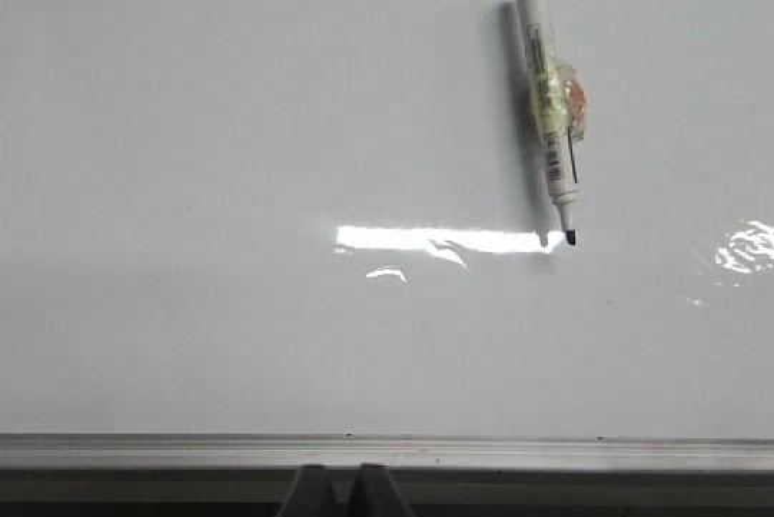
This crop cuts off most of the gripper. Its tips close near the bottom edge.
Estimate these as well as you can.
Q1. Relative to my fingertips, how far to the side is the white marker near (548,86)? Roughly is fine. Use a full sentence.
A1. To line the gripper up with the white marker near (548,86), it needs to move 104mm right.

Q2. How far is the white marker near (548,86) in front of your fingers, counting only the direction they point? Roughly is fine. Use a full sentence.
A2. Depth-wise, along the approach, the white marker near (548,86) lies in front of the fingers by 264mm.

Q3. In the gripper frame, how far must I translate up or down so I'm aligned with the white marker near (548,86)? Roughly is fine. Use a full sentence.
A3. In the tool frame, the up-or-down offset from the tool line to the white marker near (548,86) is 55mm up.

